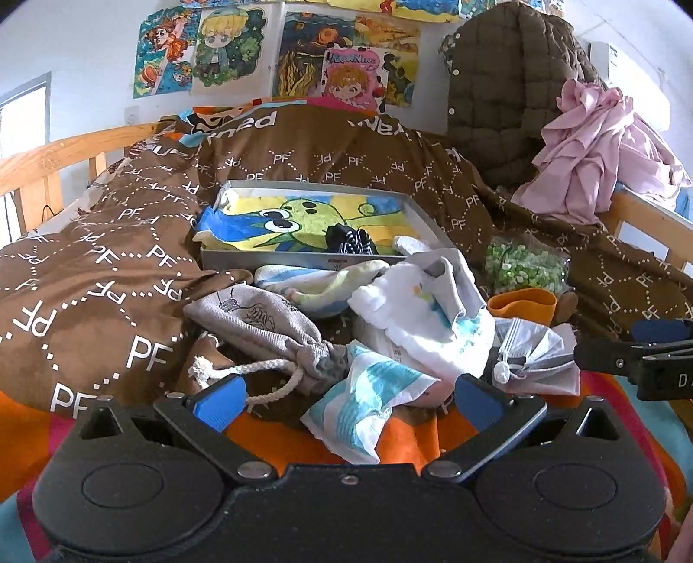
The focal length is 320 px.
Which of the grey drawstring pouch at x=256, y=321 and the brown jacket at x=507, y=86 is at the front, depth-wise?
The grey drawstring pouch is closest.
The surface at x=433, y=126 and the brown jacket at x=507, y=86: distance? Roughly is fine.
About 47 centimetres, straight-line.
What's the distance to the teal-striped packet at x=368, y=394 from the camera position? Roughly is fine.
I'd estimate 19 centimetres.
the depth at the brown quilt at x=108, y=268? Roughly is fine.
Roughly 24 centimetres from the viewpoint.
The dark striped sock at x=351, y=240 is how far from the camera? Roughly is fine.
Close to 43 centimetres.
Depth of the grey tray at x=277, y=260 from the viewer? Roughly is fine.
39 centimetres.
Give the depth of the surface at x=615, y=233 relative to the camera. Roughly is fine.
It's about 53 centimetres away.
